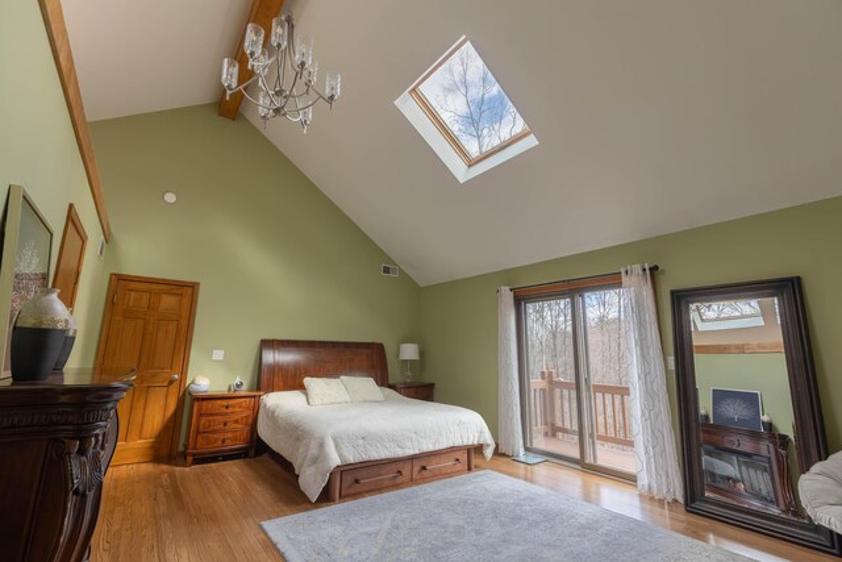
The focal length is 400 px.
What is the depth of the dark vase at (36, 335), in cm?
122.6
